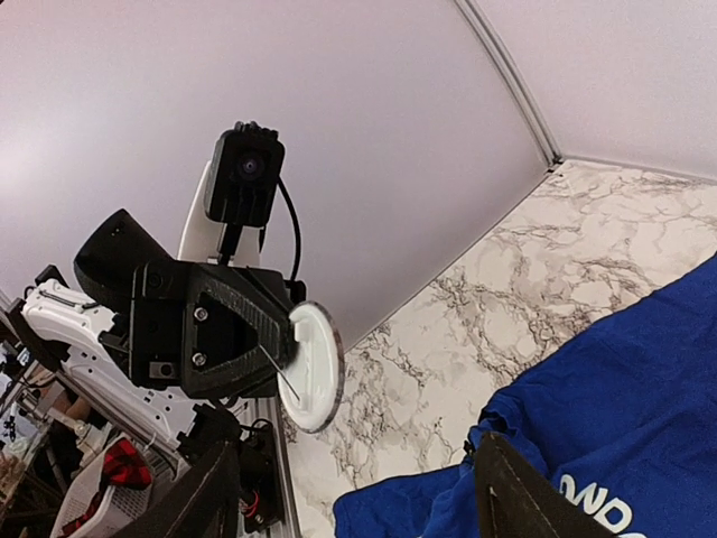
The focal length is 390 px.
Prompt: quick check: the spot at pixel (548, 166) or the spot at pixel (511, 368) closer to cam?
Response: the spot at pixel (511, 368)

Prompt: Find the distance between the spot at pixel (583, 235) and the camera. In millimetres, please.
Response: 476 mm

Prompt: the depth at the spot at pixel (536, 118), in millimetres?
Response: 670 mm

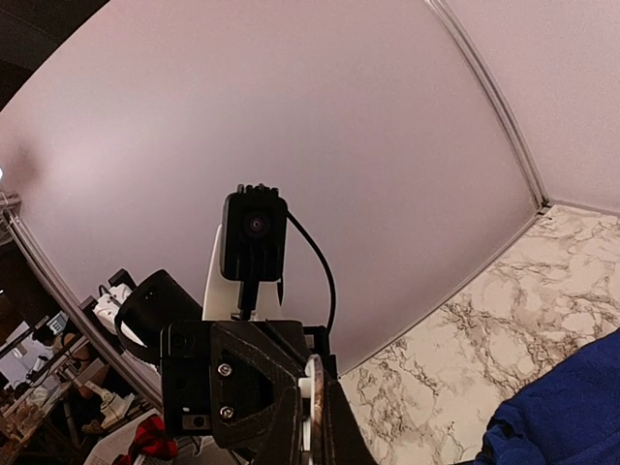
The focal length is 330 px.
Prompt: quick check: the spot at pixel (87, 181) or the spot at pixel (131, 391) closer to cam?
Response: the spot at pixel (87, 181)

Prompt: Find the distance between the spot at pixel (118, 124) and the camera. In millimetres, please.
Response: 566 mm

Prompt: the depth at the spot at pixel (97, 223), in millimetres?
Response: 594 mm

